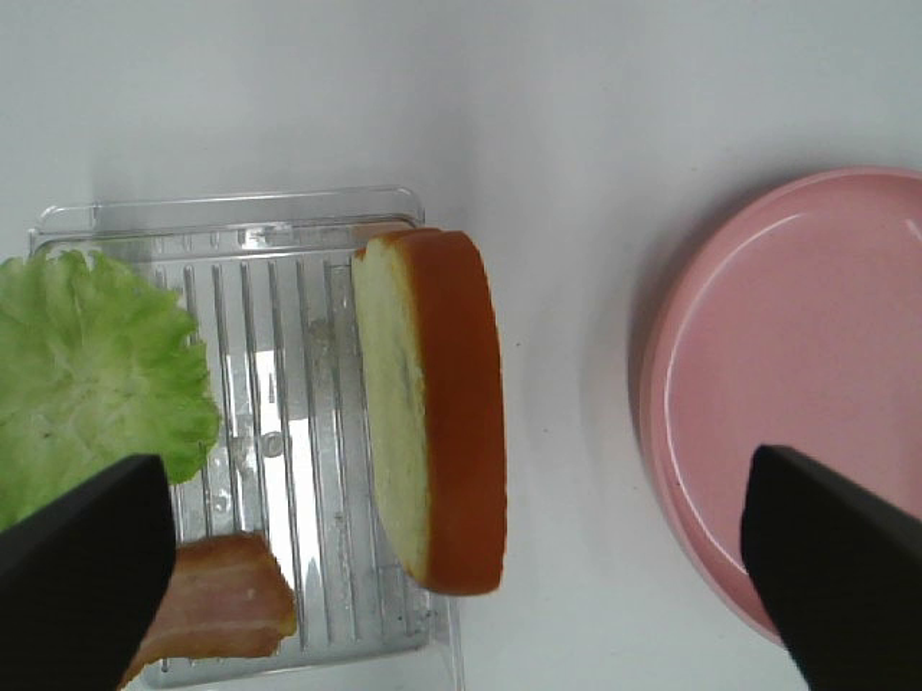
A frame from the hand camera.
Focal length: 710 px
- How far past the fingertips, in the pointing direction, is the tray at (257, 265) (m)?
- 0.183 m
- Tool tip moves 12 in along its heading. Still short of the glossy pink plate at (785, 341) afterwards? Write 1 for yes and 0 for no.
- 0
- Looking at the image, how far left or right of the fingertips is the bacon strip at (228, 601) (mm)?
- 90 mm left
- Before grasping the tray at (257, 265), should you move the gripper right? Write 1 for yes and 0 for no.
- 0
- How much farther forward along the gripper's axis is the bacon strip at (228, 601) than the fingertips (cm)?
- 12.7 cm
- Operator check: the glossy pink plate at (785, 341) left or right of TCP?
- right
